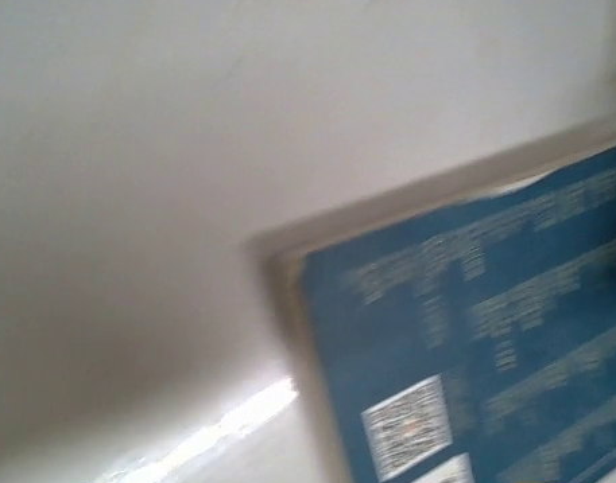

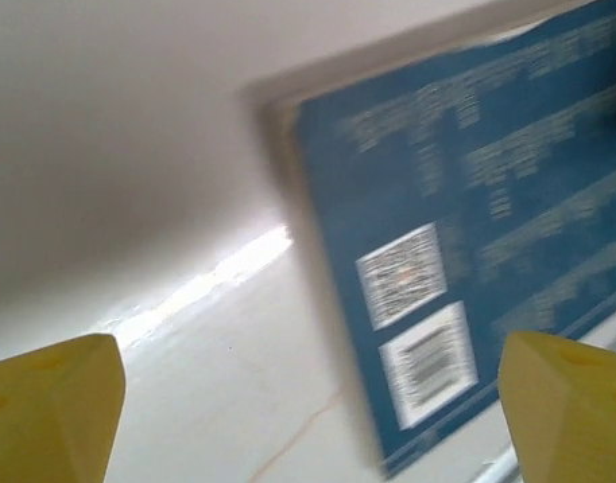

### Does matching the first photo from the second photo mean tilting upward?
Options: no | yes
yes

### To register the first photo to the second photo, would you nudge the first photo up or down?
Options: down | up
up

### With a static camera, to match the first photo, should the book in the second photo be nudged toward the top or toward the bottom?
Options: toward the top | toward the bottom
toward the bottom

